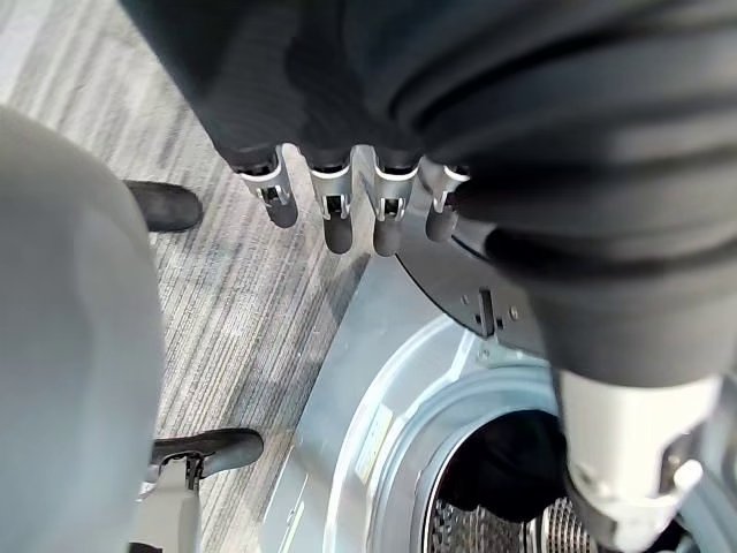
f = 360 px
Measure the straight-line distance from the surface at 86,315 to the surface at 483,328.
roughly 26.8 centimeters
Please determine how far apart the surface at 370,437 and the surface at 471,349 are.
Roughly 17.1 centimeters.
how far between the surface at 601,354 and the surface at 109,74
Around 61.1 centimeters, point to point.
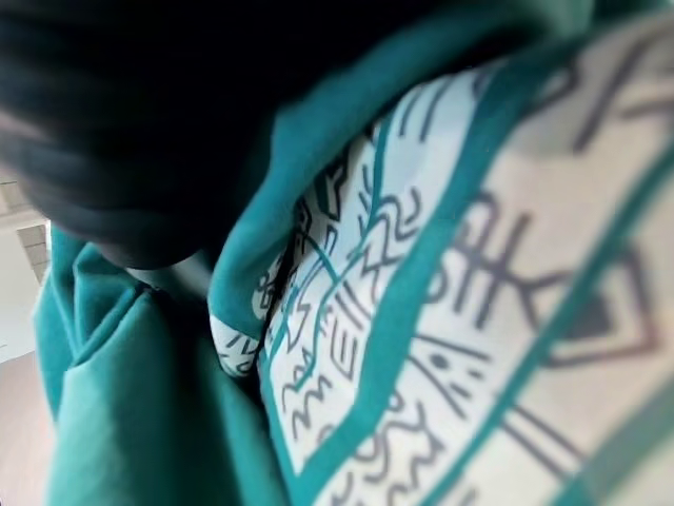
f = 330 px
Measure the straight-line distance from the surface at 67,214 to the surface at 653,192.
roughly 9.3 centimeters
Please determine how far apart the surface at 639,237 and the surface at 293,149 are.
Roughly 5.0 centimeters.
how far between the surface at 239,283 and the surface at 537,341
Around 5.4 centimeters, point to point.
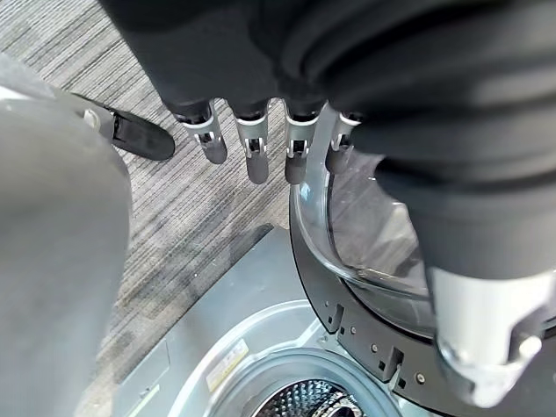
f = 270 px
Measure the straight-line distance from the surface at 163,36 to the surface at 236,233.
roughly 59.0 centimeters
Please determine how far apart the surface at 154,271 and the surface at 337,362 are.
Roughly 42.0 centimeters.
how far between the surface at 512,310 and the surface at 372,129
Around 5.3 centimeters, point to point.
